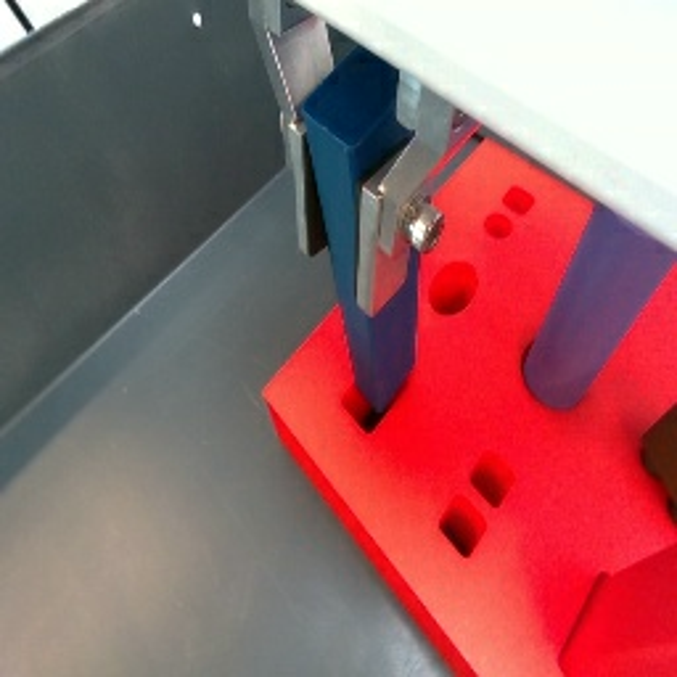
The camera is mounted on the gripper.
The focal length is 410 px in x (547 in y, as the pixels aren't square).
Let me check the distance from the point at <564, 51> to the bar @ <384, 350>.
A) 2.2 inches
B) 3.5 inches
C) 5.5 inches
C) 5.5 inches

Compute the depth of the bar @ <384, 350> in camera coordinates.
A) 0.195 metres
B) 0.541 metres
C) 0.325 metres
A) 0.195 metres

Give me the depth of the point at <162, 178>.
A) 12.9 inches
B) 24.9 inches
A) 12.9 inches

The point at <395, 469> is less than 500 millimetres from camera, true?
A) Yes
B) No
A) Yes

